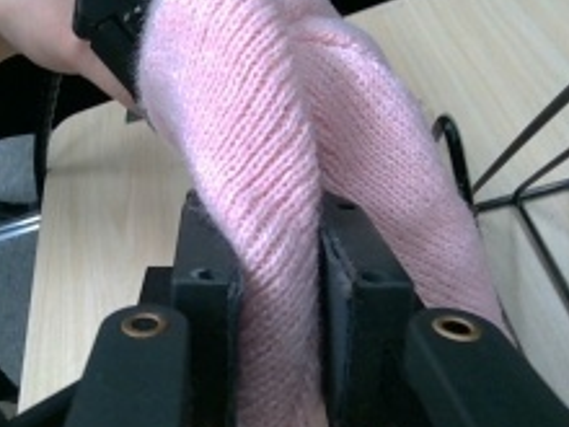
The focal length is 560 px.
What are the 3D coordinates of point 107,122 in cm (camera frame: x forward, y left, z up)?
(44.4, 14.5, 7.4)

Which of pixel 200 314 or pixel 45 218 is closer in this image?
pixel 200 314

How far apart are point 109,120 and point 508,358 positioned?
16.75 inches

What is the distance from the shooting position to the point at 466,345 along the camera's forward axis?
0.068 metres

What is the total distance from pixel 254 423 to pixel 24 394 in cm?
28.6

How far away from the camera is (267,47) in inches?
3.61

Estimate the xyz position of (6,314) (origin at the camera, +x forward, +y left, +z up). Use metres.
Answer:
(1.209, 0.629, -0.230)

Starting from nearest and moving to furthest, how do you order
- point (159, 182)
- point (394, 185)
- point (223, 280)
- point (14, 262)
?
point (223, 280), point (394, 185), point (159, 182), point (14, 262)

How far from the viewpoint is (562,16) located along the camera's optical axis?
0.401m

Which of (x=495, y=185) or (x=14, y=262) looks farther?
(x=14, y=262)

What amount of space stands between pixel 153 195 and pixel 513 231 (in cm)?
22.4

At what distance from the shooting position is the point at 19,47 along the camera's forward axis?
0.268m

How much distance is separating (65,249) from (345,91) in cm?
30.2

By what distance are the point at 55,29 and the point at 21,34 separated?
0.027 m

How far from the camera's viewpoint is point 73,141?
440mm

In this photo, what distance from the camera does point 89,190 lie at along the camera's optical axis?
1.322 feet

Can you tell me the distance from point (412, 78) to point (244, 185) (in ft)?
1.085

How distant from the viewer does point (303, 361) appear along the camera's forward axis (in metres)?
0.088

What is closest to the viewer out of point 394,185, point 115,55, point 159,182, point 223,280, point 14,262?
point 223,280

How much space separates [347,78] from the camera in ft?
0.414

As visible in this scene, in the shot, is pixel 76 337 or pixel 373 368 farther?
pixel 76 337

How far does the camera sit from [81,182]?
41.0cm

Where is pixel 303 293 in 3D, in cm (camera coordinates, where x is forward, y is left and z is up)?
(8.8, -0.3, -1.2)
